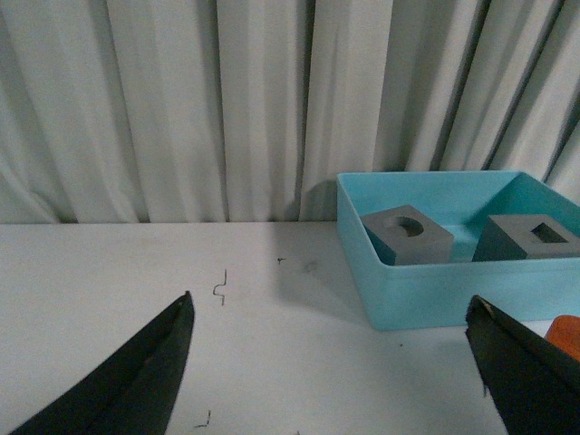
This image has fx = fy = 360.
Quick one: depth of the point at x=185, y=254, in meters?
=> 0.546 meters.
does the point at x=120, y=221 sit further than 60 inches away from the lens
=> No.
